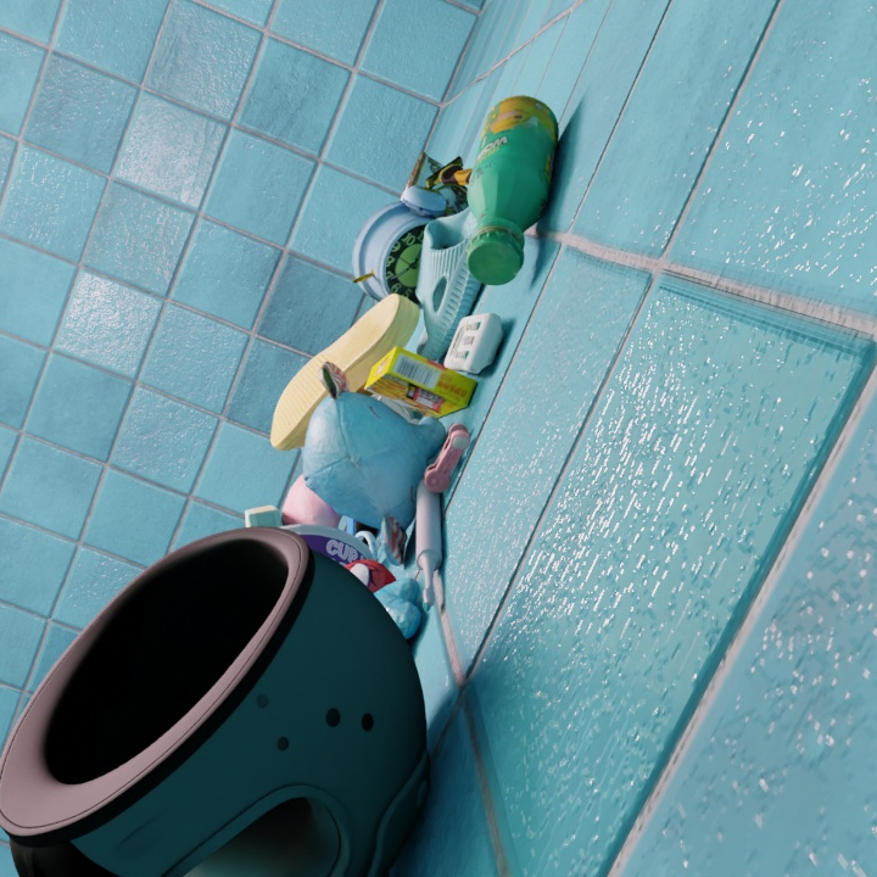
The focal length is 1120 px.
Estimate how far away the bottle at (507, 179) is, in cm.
93.5
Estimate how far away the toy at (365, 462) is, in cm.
98.2
